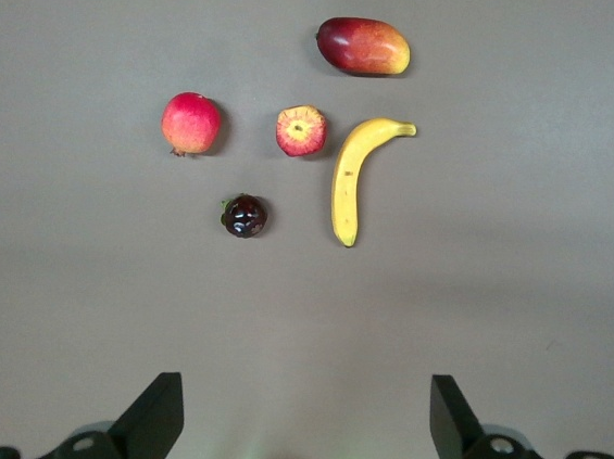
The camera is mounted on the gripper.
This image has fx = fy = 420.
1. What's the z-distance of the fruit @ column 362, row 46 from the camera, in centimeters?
52.2cm.
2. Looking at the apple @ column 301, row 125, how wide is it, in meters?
0.064m.
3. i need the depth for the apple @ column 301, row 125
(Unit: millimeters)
537mm.
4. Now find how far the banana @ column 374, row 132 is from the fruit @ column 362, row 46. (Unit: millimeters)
108mm.
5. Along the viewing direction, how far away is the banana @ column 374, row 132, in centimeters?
56.3cm.
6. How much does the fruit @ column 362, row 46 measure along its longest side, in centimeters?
11.4cm.
